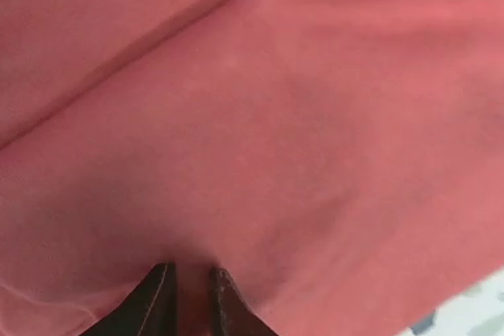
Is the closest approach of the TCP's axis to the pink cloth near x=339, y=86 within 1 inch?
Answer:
No
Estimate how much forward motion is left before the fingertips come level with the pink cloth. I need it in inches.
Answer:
Approximately 1.4 inches.
